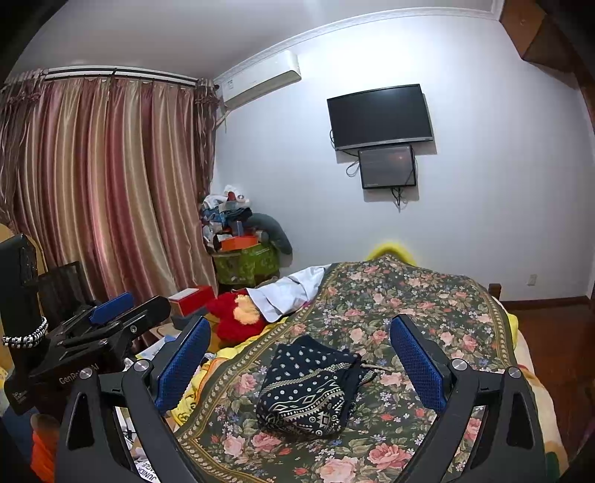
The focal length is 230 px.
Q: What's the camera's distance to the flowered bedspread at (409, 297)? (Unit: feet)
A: 2.6 feet
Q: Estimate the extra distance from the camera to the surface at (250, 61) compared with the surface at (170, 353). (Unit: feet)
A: 5.2 feet
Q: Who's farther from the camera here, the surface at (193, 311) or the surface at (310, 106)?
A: The surface at (310, 106)
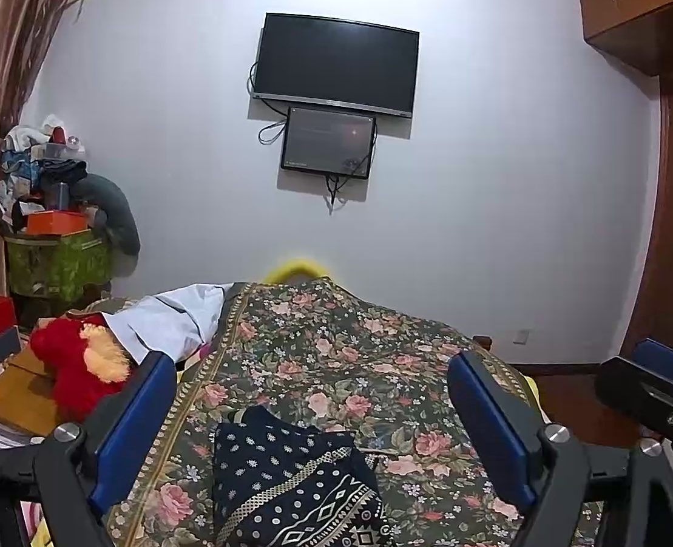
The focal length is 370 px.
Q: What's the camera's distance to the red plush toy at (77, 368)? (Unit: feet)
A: 1.8 feet
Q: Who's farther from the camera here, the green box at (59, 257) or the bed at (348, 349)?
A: The green box
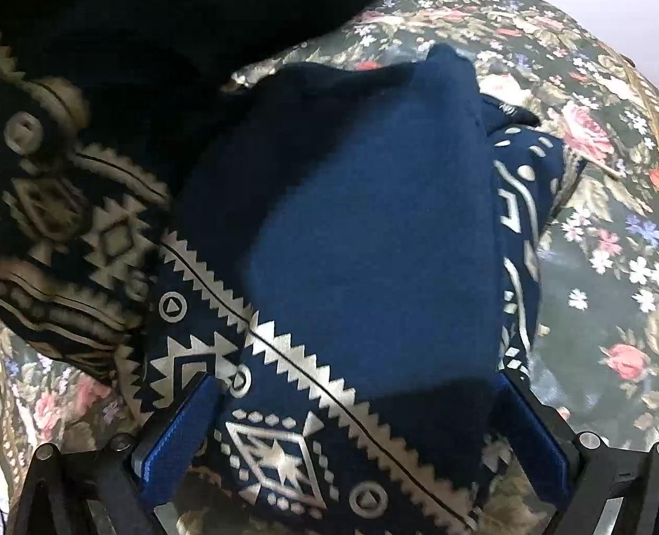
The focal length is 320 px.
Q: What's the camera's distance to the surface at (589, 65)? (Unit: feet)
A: 0.7 feet
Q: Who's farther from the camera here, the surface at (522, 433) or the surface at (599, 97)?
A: The surface at (599, 97)
